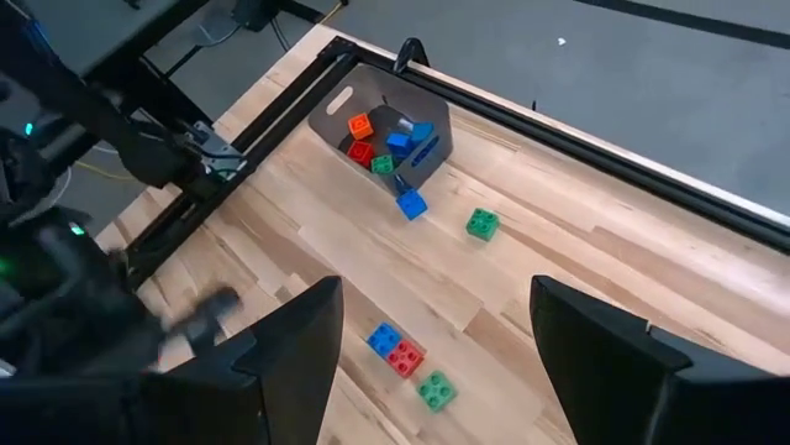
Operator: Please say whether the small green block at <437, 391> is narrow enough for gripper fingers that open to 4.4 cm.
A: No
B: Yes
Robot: B
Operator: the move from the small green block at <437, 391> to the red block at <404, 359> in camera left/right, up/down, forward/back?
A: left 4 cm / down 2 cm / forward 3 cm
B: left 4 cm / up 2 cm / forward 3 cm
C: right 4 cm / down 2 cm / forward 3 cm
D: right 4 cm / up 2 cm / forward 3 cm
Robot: B
